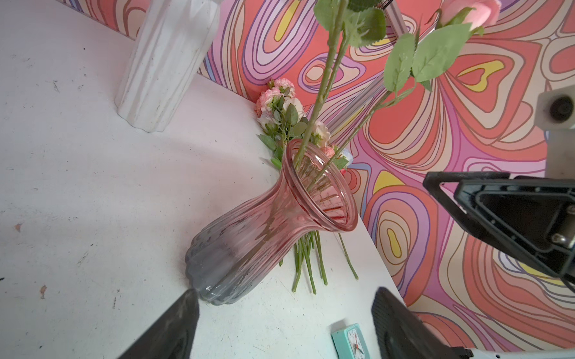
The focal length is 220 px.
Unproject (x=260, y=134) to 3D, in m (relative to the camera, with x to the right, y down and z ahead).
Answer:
(-0.078, -0.121, 0.623)

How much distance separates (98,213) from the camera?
25.5 centimetres

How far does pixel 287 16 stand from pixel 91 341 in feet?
2.284

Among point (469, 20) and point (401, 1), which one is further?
point (401, 1)

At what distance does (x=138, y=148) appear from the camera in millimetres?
335

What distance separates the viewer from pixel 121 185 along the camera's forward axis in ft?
0.948

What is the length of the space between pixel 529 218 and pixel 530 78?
705mm

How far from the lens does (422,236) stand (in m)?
0.713

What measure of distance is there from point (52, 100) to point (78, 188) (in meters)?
0.130

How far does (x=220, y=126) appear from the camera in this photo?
510 mm

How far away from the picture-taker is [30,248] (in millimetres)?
204

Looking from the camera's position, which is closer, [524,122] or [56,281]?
[56,281]

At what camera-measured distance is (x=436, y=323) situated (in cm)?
66.4

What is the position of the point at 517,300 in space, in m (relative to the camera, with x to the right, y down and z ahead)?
(0.589, 0.290, 0.561)

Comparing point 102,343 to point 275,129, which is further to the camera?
point 275,129

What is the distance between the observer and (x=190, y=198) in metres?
0.351

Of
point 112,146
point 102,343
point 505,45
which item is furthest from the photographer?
point 505,45

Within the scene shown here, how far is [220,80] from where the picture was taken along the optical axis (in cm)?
64.6

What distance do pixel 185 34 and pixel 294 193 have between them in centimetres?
24.3

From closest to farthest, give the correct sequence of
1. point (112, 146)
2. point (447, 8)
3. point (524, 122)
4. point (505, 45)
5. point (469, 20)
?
point (469, 20) < point (447, 8) < point (112, 146) < point (524, 122) < point (505, 45)

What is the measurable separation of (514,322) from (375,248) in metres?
0.356

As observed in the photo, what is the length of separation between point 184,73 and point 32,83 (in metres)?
0.189

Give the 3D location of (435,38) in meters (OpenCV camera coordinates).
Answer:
(0.157, -0.140, 0.230)
